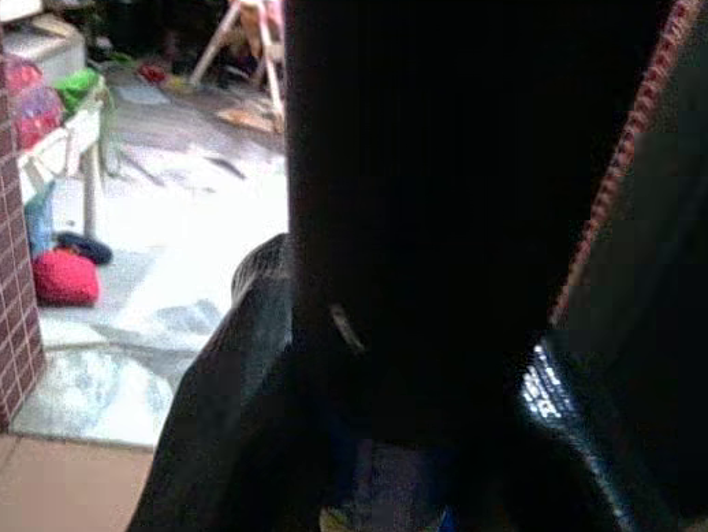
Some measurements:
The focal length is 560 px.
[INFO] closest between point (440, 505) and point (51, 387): point (440, 505)
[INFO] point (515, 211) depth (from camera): 6 centimetres
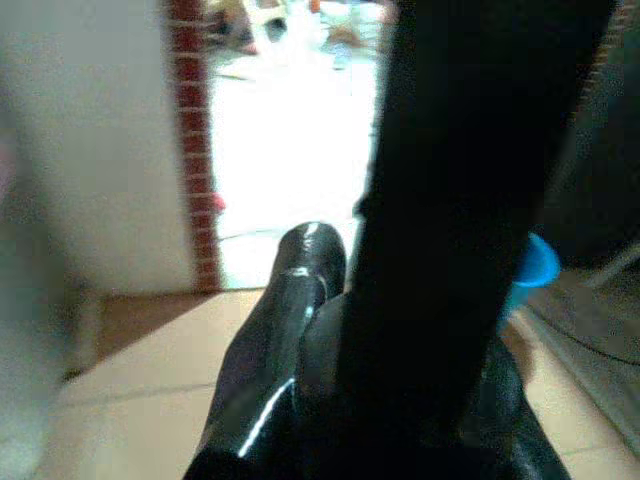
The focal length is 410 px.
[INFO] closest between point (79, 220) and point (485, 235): point (485, 235)
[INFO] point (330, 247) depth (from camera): 9 centimetres
